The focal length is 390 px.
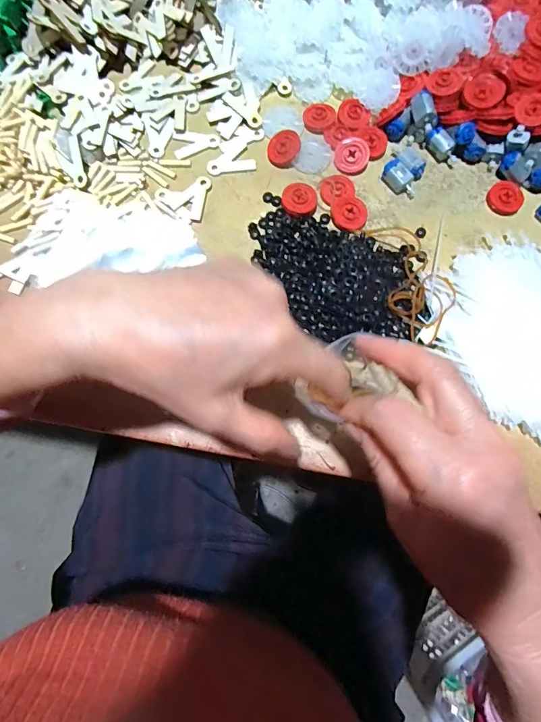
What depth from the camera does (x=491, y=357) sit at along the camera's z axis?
0.327 metres

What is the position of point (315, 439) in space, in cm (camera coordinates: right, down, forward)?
(3.6, 6.3, 31.5)

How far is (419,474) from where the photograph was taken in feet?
0.553

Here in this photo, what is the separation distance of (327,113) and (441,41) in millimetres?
116

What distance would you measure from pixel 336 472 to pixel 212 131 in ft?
1.107

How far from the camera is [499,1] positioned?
399 mm

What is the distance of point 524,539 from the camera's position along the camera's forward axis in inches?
6.52

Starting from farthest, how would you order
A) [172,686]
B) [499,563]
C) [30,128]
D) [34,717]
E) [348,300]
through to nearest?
[30,128] → [348,300] → [172,686] → [34,717] → [499,563]

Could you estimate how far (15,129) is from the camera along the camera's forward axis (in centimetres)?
35.8

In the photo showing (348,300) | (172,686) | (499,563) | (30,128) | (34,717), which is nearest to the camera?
(499,563)

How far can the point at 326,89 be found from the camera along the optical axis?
392 millimetres

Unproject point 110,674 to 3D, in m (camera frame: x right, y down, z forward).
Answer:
(-0.090, 0.176, 0.221)

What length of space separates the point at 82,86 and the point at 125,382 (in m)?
0.350

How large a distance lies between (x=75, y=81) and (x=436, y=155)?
13.98 inches

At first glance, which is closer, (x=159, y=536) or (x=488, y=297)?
(x=488, y=297)

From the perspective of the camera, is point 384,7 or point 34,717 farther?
point 384,7

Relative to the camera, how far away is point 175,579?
1.261ft

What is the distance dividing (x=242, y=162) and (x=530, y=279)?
284 millimetres

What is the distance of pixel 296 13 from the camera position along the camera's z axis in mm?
378

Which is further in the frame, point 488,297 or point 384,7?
point 384,7

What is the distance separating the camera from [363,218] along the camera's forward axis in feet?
1.185

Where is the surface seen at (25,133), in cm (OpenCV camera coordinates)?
(-22.4, -20.8, 35.8)

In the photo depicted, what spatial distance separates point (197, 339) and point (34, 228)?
0.273 m
